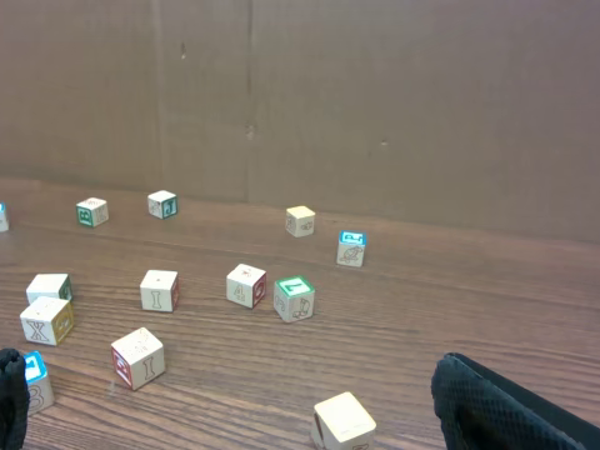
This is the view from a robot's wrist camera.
| the white cube at column 139, row 361 distance to camera | 30.8 cm |
| lateral gap to the white cube at column 139, row 361 | Left: 7.8 cm |
